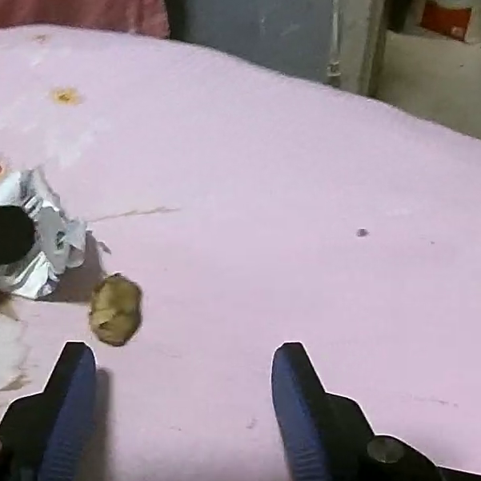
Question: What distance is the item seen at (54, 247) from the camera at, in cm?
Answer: 14.8

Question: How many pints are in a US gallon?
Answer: There are 8 US pints in a US gallon.

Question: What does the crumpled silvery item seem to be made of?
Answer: It seems to be made of metal foil.

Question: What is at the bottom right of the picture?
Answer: It is one of the gripper's fingers, dark with a bluish ridged inner pad.

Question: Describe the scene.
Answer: A two-fingered gripper reaches over a pale pink, stained surface. On the left are a crumpled silvery piece with a black round spot, a small brownish lump and a pale scrap. Behind the surface are a reddish cloth-like item, a grey panel and part of a floor.

